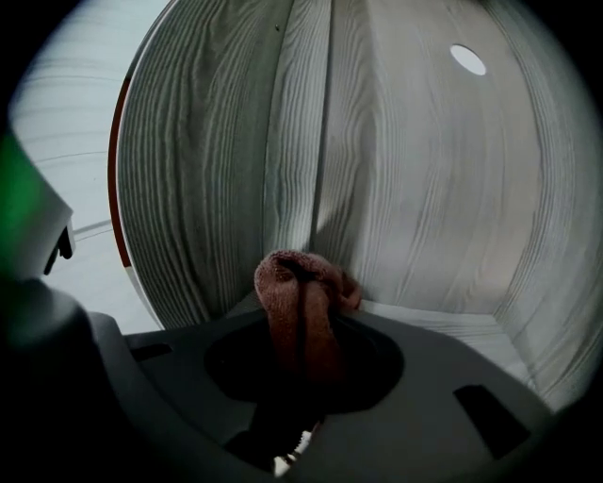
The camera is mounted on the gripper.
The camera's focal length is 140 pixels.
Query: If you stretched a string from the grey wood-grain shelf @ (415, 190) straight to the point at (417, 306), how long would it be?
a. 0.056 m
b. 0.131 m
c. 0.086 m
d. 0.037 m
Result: b. 0.131 m
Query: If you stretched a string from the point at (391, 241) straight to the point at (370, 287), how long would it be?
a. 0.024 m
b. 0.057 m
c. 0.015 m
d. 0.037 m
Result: b. 0.057 m
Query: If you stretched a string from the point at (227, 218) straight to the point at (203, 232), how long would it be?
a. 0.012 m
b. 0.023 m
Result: b. 0.023 m
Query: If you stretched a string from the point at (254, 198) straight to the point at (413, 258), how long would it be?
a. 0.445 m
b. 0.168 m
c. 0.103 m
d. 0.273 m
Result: b. 0.168 m
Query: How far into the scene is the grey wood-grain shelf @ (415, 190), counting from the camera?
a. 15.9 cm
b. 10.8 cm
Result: b. 10.8 cm
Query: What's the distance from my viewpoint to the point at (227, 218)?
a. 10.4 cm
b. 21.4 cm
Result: a. 10.4 cm
